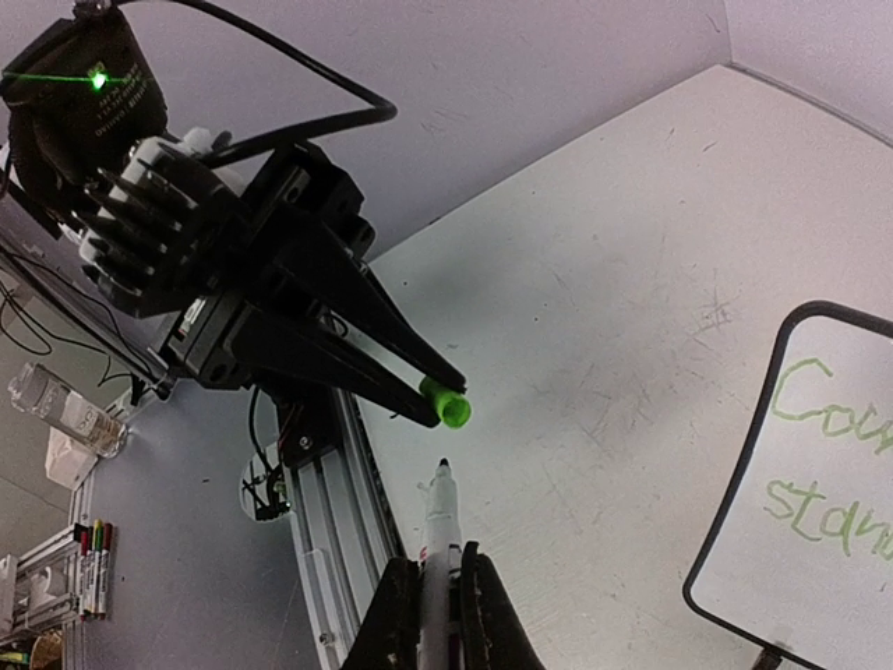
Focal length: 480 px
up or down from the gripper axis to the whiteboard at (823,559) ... down
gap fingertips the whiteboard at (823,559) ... 8.5 in
